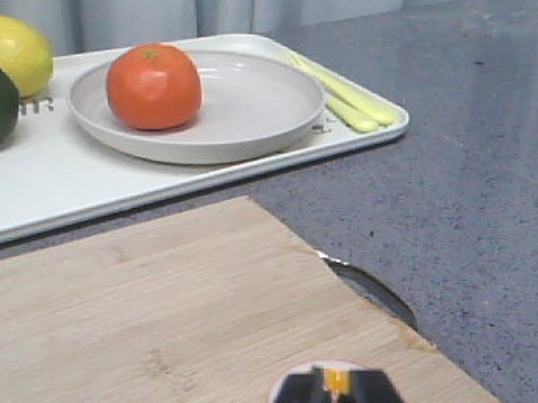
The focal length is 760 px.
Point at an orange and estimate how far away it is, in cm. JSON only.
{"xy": [154, 83], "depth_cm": 56.0}
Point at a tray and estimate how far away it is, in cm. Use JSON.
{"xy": [53, 177], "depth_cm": 52.8}
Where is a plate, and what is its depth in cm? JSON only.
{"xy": [261, 102], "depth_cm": 66.5}
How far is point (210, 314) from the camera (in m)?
0.389
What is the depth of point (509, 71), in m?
0.789
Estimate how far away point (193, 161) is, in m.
0.539
